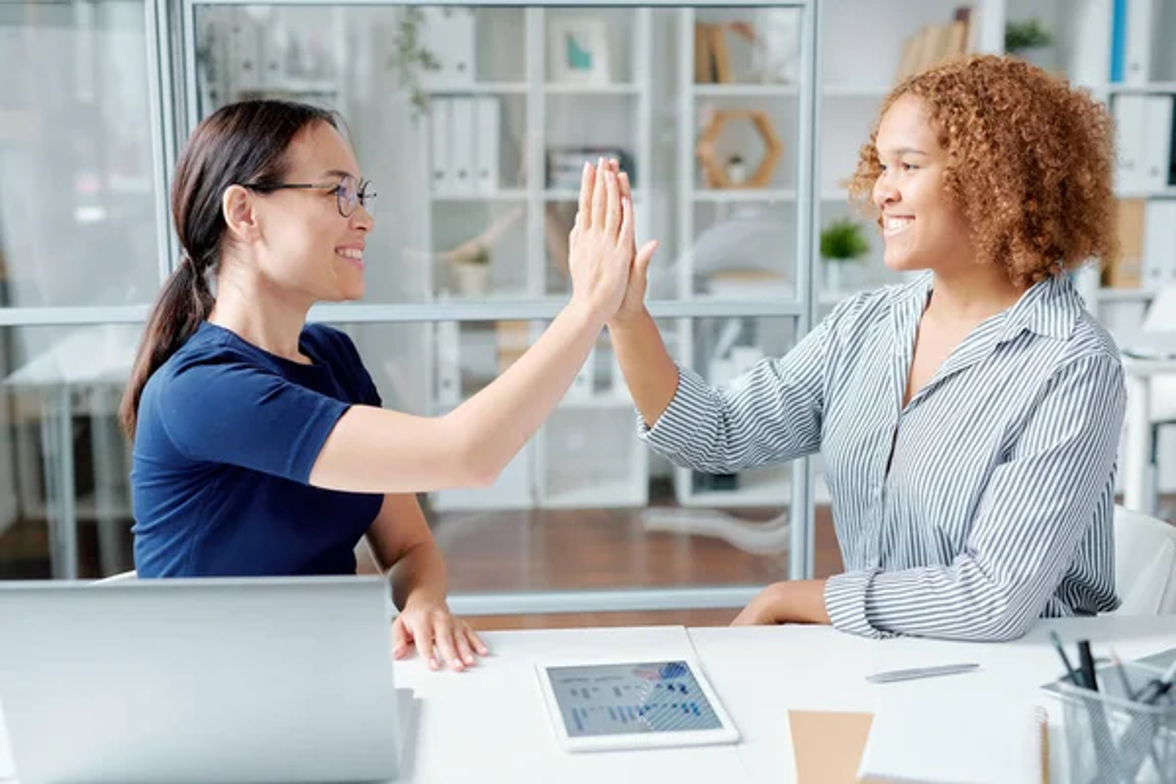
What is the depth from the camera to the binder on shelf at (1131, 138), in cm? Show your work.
Opposite edges: (1128, 95), (1131, 194)
Physical span parallel to the image plane ≈ 37.0 cm
Span in pixels = √((1131 - 1128)² + (194 - 95)²) = 99 px
Focal length ≈ 1310 px
Depth = focal length · physical span / span in pixels = 1310 · 37.0 / 99 = 489.6 cm
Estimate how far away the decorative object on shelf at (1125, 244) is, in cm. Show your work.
Opposite edges: (1128, 198), (1120, 289)
Physical span parallel to the image plane ≈ 34.8 cm
Span in pixels = √((1128 - 1120)² + (289 - 198)²) = 91 px
Depth = focal length · physical span / span in pixels = 1310 · 34.8 / 91 = 501.0 cm
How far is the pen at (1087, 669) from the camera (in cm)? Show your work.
Opposite edges: (1085, 639), (1091, 690)
Physical span parallel to the image plane ≈ 4.6 cm
Span in pixels = √((1091 - 1085)² + (690 - 639)²) = 51 px
Depth = focal length · physical span / span in pixels = 1310 · 4.6 / 51 = 118.2 cm
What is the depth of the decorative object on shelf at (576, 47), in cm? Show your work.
Opposite edges: (581, 17), (581, 83)
Physical span parallel to the image plane ≈ 15.7 cm
Span in pixels = 83 - 17 = 66 px
Depth = focal length · physical span / span in pixels = 1310 · 15.7 / 66 = 311.6 cm
